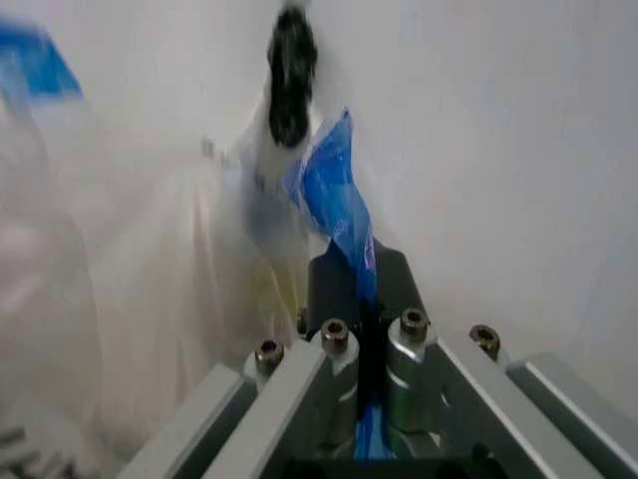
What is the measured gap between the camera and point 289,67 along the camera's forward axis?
1.210 ft

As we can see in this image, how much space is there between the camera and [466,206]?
0.393 meters

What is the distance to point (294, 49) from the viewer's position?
366 millimetres

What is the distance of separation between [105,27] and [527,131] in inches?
21.64

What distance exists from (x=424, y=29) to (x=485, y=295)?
0.835 ft

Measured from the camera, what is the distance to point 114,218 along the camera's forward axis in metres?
0.509

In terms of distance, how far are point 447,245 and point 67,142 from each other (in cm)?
57.2

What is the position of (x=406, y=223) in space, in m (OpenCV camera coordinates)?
(0.116, -0.018, 0.413)

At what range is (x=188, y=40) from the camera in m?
0.421

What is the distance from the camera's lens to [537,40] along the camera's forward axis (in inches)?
13.30

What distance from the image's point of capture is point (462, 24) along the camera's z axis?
350mm

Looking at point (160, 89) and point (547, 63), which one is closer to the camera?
point (547, 63)

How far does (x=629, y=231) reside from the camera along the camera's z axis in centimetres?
36.1

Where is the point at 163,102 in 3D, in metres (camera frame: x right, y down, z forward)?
(-0.210, -0.146, 0.448)

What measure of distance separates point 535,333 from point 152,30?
583 millimetres

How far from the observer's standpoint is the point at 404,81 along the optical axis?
1.232 feet

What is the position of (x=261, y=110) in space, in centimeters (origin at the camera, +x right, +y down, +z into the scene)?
(-6.9, -12.7, 41.8)

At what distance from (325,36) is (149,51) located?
24.4cm
